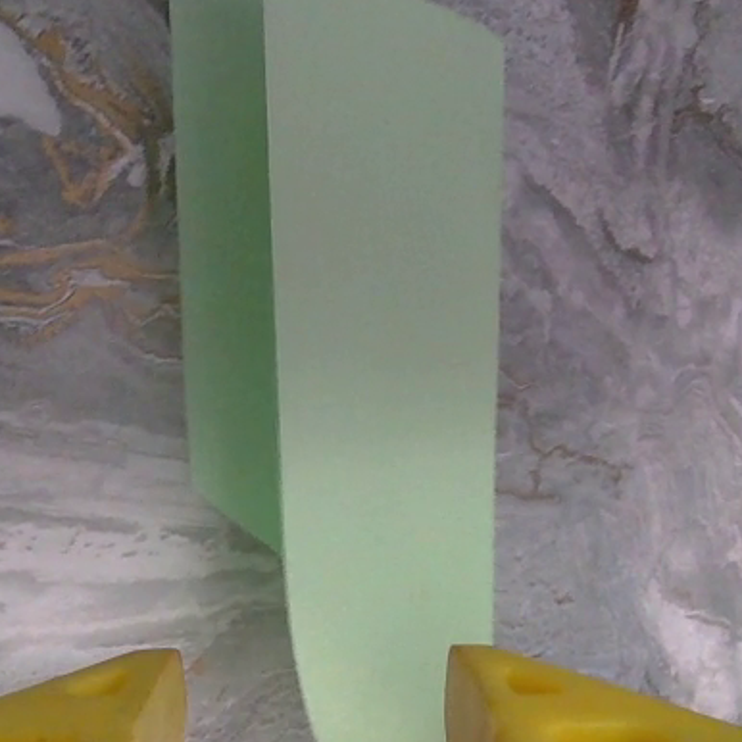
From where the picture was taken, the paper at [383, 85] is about 14 cm away.
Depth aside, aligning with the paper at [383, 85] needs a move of 1 cm to the right and 6 cm up.
